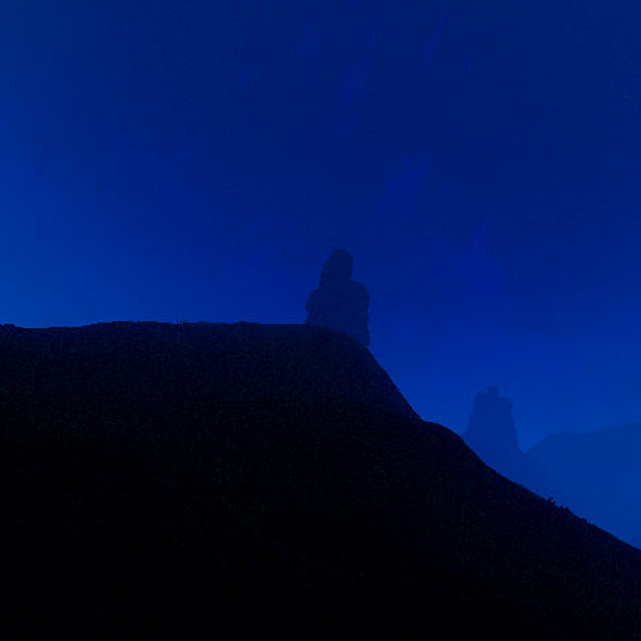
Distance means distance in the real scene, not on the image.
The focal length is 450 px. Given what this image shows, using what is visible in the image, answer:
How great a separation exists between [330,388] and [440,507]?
15620mm

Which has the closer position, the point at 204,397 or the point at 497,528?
the point at 497,528

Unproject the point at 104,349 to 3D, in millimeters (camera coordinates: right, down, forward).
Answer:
(-15758, 2236, 32897)

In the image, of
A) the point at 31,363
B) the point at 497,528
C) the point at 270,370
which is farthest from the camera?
the point at 270,370

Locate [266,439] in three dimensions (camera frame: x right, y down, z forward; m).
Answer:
(-2.67, 5.93, 21.86)

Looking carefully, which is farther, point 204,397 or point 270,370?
point 270,370

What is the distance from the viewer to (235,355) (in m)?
36.7

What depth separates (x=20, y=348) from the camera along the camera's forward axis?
27387 millimetres

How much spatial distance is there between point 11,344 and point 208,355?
12644mm

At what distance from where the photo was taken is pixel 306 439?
876 inches

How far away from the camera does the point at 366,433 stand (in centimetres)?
2455

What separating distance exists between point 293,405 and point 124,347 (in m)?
16.0

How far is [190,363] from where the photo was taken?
32.6 m

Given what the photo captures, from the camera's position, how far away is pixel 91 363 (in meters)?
28.6

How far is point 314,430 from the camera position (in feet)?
76.1

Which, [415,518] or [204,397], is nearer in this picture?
[415,518]

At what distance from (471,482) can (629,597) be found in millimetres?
8922

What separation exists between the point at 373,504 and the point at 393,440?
6487 millimetres

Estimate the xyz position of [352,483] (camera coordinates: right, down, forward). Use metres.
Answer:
(1.50, 7.55, 20.08)

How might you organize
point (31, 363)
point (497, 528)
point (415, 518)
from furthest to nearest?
point (31, 363), point (497, 528), point (415, 518)

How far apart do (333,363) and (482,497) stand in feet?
62.5

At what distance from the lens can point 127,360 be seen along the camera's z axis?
30.6m

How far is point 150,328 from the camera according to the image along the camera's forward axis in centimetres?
4172
